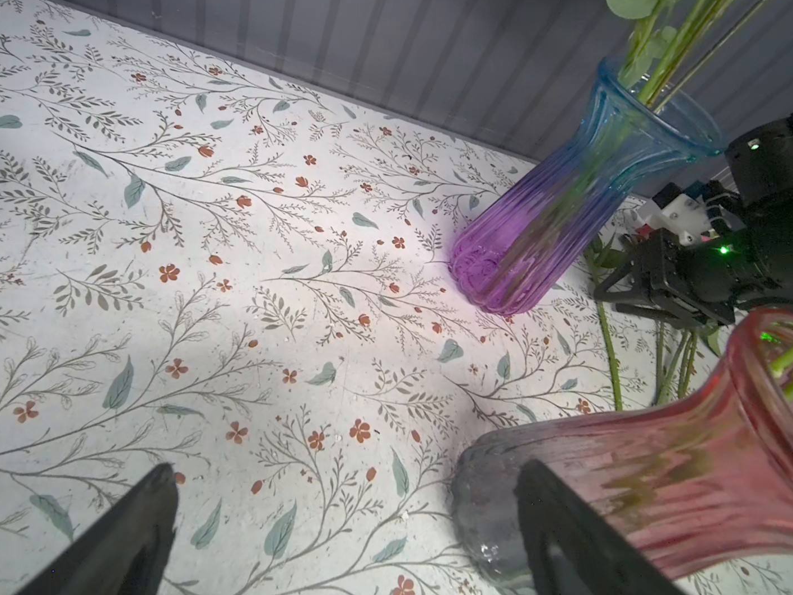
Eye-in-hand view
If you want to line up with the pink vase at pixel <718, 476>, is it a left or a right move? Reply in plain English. With the gripper as reference, the pink vase at pixel <718, 476> sits to the right.
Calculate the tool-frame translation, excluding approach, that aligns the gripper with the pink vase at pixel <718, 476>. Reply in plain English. In gripper coordinates, pointing the fingers straight at the pink vase at pixel <718, 476> calls for a shift of 14.7 cm right and 4.7 cm down.
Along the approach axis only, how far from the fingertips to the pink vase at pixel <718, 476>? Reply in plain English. The fingertips would come level with the pink vase at pixel <718, 476> after a forward move of 3.5 cm.
